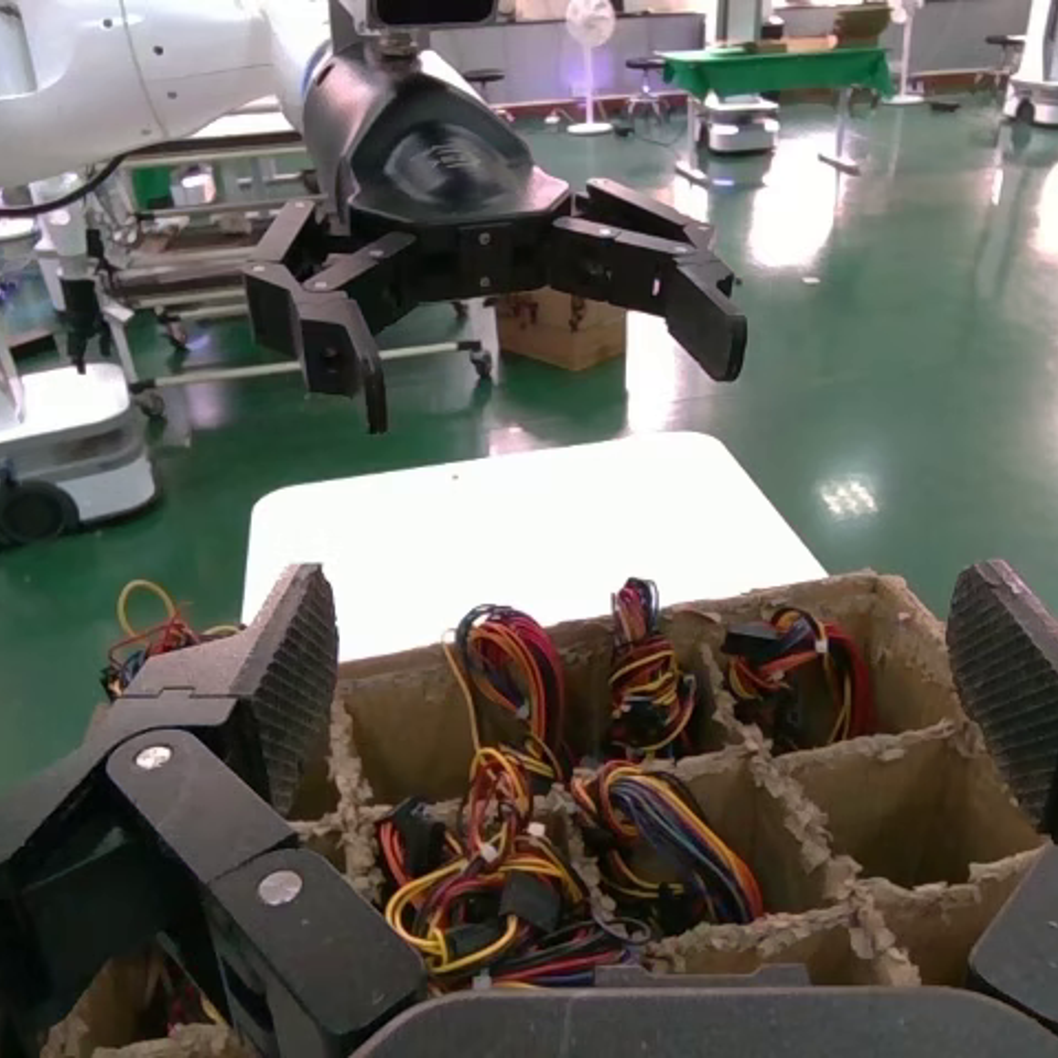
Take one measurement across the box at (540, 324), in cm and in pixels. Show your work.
Real size ≈ 47.8 cm
Opposite edges: (496, 313), (624, 346)
Apparent size = √((624 − 496)² + (346 − 313)²) = 132 px
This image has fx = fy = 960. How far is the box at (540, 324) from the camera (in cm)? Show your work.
Depth = focal length × real size / apparent size = 960 × 47.8 / 132 = 347.6 cm
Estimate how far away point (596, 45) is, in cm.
681.7
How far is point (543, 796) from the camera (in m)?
0.408
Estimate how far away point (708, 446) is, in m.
1.210
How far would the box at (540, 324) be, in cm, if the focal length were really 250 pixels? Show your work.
Depth = focal length × real size / apparent size = 250 × 47.8 / 132 = 90.5 cm
